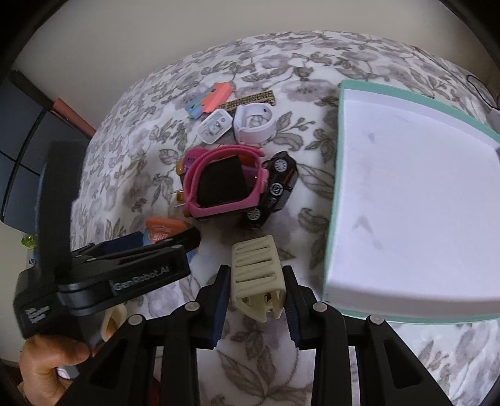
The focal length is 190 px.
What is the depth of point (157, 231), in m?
0.19
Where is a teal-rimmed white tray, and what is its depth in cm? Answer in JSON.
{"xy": [336, 186], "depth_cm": 13.0}
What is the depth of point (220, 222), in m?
0.19
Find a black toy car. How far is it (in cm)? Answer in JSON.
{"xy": [278, 184], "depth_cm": 14.8}
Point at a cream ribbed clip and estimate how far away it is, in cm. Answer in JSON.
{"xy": [257, 269], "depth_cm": 10.9}
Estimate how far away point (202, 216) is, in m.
0.13
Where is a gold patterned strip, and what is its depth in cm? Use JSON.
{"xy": [253, 98], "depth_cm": 21.2}
